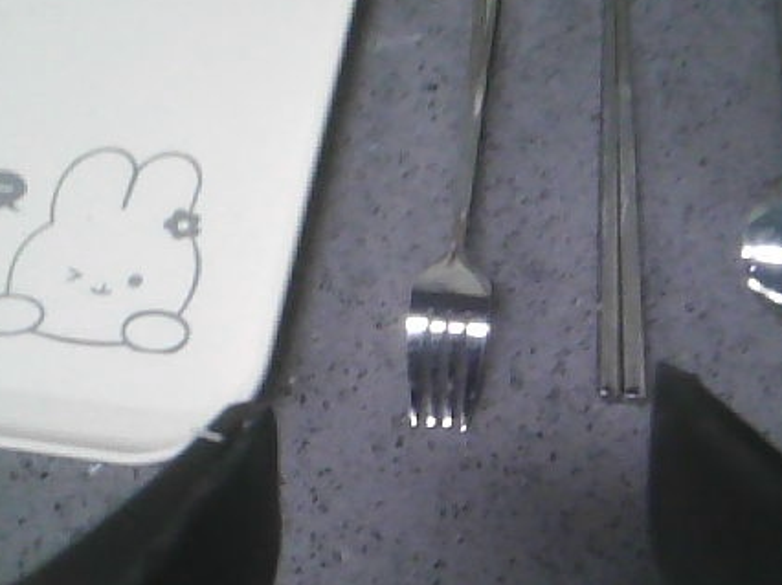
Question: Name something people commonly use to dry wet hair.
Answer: A hair dryer

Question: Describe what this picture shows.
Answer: A white tray with a cartoon bunny on it lies on a speckled gray surface beside a metal fork, a pair of metal chopsticks and part of another shiny utensil, with dark gripper fingers at the bottom edges.

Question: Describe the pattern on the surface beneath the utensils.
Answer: It is gray with small dark speckles.

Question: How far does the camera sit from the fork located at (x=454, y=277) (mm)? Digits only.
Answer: 284

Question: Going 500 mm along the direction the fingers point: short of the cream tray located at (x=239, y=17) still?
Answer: No

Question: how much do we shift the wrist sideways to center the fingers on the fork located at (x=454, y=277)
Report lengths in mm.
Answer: 3 left

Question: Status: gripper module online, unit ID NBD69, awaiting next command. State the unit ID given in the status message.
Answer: NBD69

